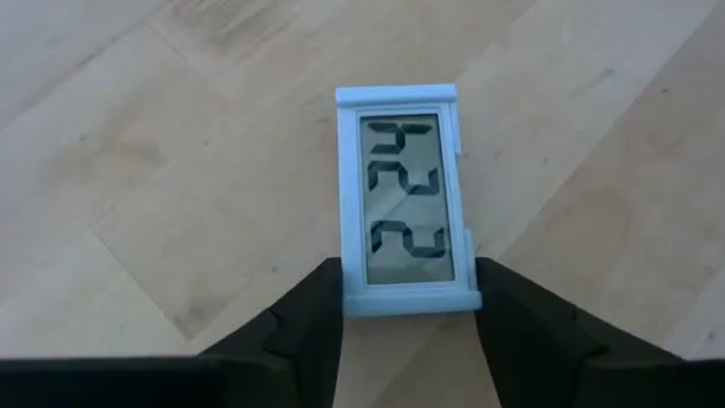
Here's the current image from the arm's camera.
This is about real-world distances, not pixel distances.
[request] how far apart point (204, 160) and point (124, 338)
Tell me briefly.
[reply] Straight line: 0.053 m.
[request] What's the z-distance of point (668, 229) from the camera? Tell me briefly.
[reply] The camera is 0.111 m from point (668, 229).
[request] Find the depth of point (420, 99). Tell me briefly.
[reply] Its depth is about 0.109 m.
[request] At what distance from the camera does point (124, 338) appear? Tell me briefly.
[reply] The camera is 0.106 m from point (124, 338).
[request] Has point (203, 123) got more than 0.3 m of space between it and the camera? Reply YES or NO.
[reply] NO
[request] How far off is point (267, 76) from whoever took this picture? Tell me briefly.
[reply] Its depth is about 0.127 m.
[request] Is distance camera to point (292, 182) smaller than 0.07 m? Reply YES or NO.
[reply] NO
